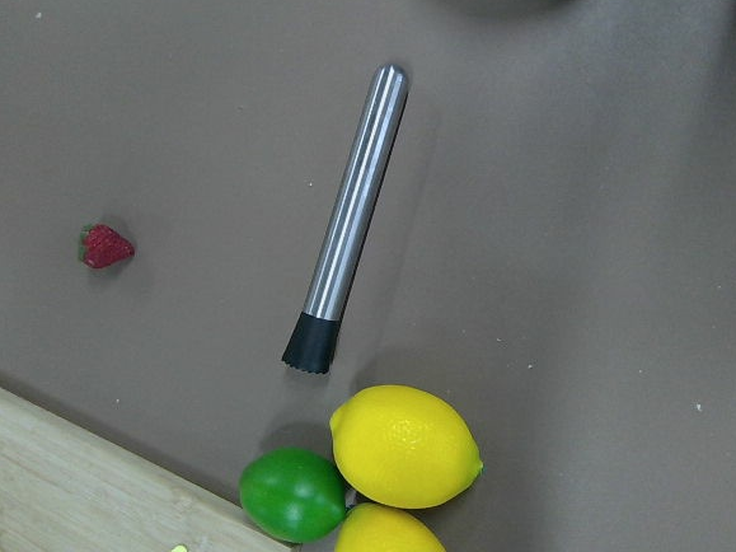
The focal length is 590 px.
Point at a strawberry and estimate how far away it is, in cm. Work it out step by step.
Location: (103, 247)
Opposite edges: (106, 225), (106, 266)
Span in pixels = 266 - 225 = 41 px
Physical span ≈ 3.0 cm
Depth = focal length × physical span / span in pixels = 590 × 3.0 / 41 = 43.2 cm
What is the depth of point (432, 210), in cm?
38.8
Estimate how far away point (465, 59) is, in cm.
39.0
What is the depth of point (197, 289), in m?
0.427
